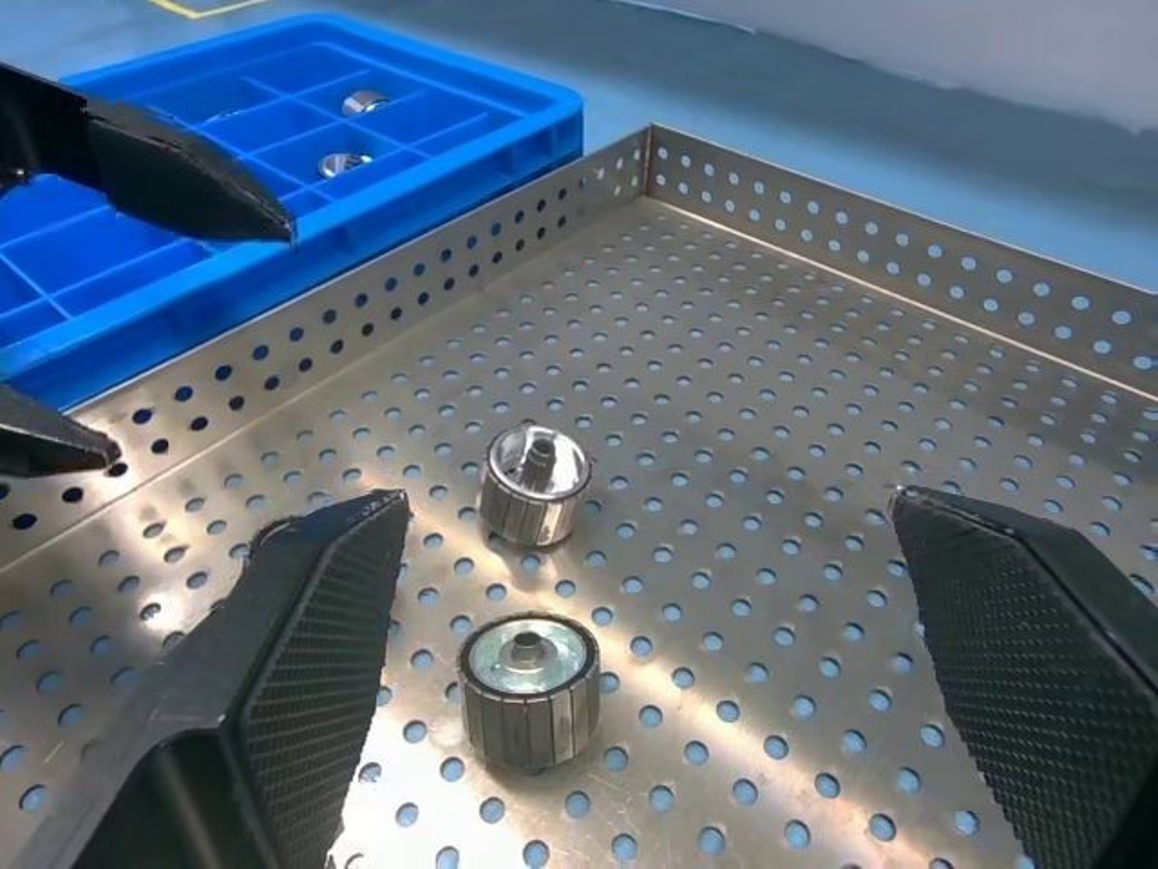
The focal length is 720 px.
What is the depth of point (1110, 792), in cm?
6.2
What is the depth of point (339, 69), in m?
0.490
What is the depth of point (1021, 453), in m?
0.286
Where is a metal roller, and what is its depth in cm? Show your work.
Pixel: (529, 665)
Endpoints: (528, 612), (528, 768)
Size in the image = 768 − 612 = 156 px
True size ≈ 4.1 cm
Distance from the camera = focal length × true size ÷ size in the image = 720 × 4.1 ÷ 156 = 18.9 cm
